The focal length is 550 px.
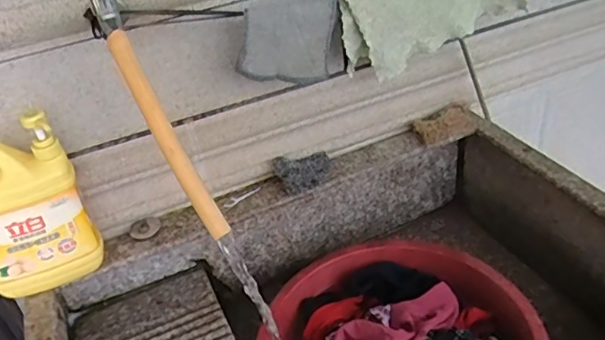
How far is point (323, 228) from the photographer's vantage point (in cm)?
98.7

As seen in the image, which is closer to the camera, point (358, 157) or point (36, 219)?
point (36, 219)

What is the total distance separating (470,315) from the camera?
0.78 metres

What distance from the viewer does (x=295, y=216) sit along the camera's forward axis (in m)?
0.95

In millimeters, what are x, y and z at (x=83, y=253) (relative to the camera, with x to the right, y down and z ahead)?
(-299, 114, 749)

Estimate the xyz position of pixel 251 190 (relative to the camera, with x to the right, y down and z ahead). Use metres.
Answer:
(-0.085, 0.033, 0.907)

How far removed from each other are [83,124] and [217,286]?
0.34 m

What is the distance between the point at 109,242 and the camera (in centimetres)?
82.5

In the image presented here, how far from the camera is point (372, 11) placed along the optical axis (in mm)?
747

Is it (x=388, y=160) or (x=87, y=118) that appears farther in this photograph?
(x=388, y=160)

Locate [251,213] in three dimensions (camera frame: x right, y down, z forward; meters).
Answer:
(-0.079, 0.068, 0.852)

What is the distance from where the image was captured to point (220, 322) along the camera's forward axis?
2.606 ft

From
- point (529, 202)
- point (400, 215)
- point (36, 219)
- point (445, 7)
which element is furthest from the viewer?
point (400, 215)

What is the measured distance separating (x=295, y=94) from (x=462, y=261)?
35.9 cm

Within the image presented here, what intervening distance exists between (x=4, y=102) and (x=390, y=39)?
51.8 centimetres

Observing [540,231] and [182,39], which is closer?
[182,39]

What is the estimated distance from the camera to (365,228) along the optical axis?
103.0 cm

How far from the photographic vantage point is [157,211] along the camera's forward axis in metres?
0.84

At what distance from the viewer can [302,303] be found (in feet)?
2.70

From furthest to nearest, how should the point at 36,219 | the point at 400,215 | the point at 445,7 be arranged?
the point at 400,215, the point at 445,7, the point at 36,219

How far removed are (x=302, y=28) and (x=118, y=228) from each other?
40.8 cm

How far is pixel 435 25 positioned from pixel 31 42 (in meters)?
0.54

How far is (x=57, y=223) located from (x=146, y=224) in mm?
150
